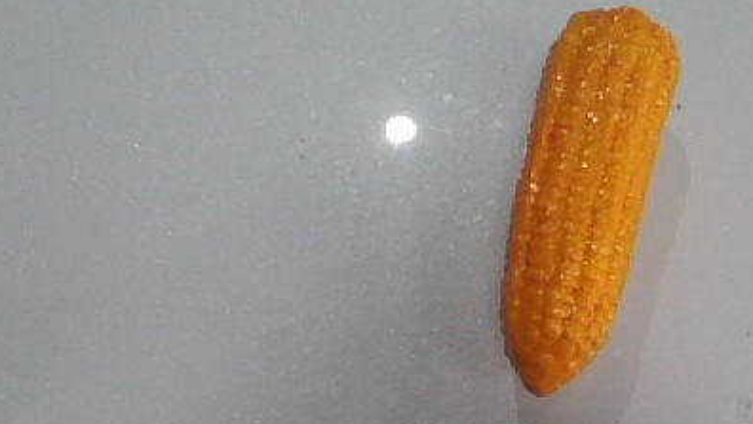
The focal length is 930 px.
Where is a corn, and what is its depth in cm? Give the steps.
Location: (605, 96)
Edges: (531, 391), (627, 9)
Size in the image = √((627 - 531)² + (391 - 9)²) = 394 px
True size ≈ 13.3 cm
Distance from the camera = focal length · true size / size in the image = 930 · 13.3 / 394 = 31.4 cm
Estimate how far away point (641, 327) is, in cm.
31.9
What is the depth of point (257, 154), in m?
0.346
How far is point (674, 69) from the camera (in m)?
0.318
